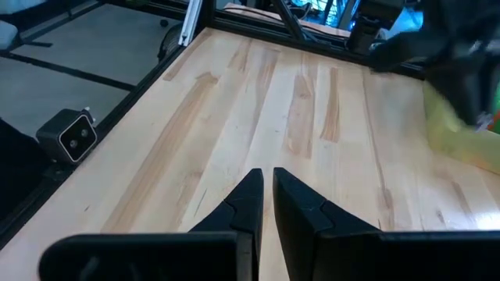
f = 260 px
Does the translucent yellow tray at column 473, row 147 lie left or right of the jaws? Right for the translucent yellow tray at column 473, row 147.
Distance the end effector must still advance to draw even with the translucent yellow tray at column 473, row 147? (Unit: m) Around 0.255 m to go.
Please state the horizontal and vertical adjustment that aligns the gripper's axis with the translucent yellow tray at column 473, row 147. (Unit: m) It's 0.326 m right and 0.088 m down in the gripper's frame.
